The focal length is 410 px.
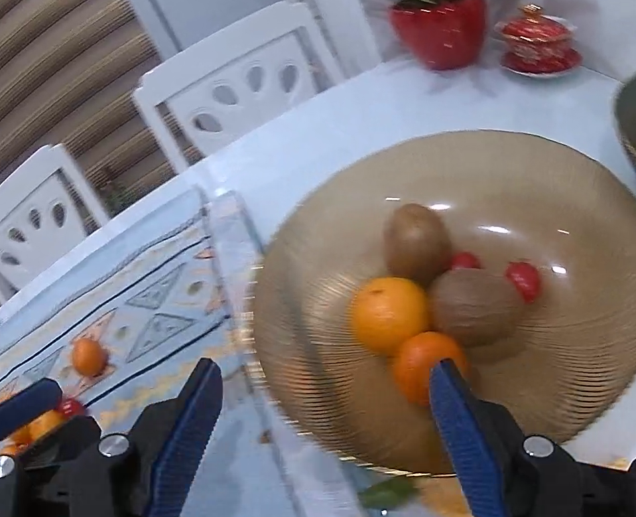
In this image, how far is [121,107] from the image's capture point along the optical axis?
165.0 centimetres

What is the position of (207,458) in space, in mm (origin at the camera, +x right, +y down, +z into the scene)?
(-82, 148, 270)

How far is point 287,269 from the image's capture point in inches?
12.42

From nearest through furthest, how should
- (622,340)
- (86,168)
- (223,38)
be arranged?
(622,340) → (223,38) → (86,168)

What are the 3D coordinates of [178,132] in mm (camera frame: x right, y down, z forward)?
(-274, -247, 743)

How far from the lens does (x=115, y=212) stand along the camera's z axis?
71.05 inches

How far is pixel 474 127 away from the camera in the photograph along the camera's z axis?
1.484 ft

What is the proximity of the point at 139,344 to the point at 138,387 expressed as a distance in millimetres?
52

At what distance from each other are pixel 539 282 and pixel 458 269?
0.209 ft

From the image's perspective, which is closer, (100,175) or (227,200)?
(227,200)

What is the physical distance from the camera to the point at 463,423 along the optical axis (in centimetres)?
8.8

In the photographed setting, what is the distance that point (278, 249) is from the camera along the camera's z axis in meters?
0.315

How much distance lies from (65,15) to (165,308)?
172.4 centimetres

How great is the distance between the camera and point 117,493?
0.062 m

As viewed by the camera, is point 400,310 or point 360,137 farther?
point 360,137

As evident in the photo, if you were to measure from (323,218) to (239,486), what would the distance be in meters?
0.218

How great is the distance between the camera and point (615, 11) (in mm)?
352

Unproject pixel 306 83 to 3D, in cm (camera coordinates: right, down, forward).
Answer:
(-2.3, -34.1, 74.7)

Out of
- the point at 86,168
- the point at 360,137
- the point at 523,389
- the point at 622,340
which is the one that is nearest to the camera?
the point at 622,340

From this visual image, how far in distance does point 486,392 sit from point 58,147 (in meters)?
0.866

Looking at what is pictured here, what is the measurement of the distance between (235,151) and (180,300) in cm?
32.2

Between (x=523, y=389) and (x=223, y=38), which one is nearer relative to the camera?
(x=523, y=389)

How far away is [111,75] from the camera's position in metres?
1.549
